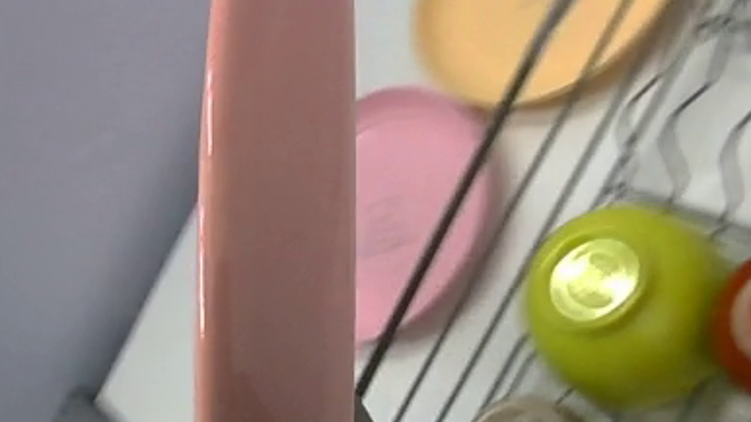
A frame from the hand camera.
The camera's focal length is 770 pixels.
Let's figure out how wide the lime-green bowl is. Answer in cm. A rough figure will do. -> about 9 centimetres
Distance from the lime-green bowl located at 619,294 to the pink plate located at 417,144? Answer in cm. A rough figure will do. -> about 25 centimetres
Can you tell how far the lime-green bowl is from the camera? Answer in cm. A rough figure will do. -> about 36 centimetres
